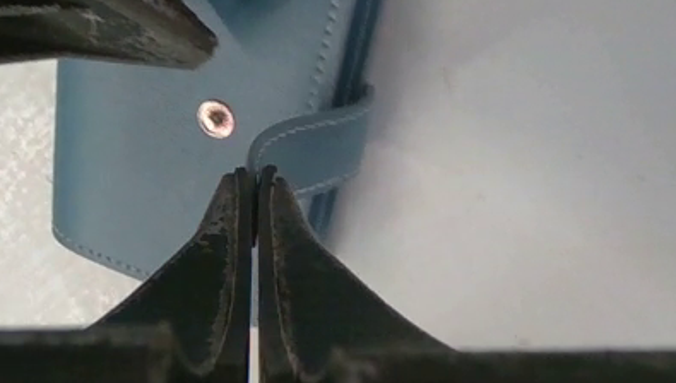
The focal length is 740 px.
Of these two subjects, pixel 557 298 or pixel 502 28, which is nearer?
pixel 502 28

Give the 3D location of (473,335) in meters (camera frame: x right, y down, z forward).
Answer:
(0.036, 0.039, 0.214)

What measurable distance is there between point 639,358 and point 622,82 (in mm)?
147

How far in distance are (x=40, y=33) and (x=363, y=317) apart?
0.298ft

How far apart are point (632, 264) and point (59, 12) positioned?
147 millimetres

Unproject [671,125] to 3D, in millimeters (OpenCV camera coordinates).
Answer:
(74, -15, 173)

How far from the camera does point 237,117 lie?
0.580ft

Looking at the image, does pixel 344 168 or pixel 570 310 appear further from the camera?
pixel 570 310

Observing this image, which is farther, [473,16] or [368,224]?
[368,224]

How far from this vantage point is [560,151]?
0.597 ft

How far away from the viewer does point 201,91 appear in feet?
0.58

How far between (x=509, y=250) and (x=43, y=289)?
15.3cm

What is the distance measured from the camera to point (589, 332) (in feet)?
0.67

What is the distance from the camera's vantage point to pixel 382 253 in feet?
0.68

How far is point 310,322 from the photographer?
79 millimetres

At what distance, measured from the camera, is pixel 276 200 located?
125 mm

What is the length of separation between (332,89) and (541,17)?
0.162 feet

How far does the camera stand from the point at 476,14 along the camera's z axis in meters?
0.17

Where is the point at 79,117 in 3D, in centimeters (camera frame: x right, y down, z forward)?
(-6.9, -2.0, 18.9)

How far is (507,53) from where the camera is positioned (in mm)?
173

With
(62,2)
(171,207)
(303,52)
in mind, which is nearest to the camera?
(62,2)

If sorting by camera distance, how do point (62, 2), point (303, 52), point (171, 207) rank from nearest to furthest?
point (62, 2) < point (303, 52) < point (171, 207)

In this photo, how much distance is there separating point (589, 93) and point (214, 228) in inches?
4.05
